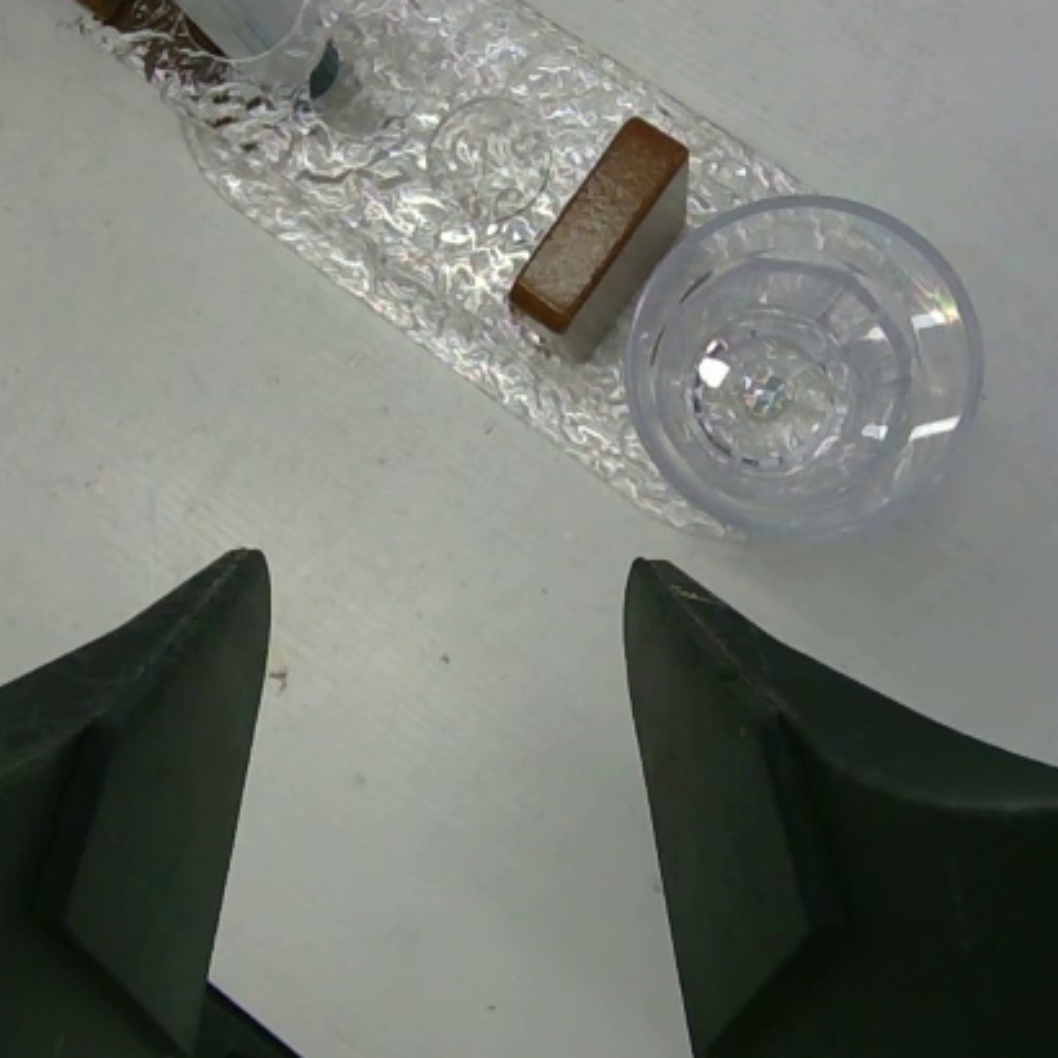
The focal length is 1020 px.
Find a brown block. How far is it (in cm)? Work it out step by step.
Pixel: (618, 223)
Edges: (544, 329), (678, 142)
Apparent span = √((678 - 544)² + (329 - 142)²) = 230 px
Actual span ≈ 5.9 cm
Distance from the camera = focal length × actual span / apparent span = 1020 × 5.9 / 230 = 26.2 cm
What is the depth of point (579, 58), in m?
0.350
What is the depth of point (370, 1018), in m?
0.350
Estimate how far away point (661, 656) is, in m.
0.123
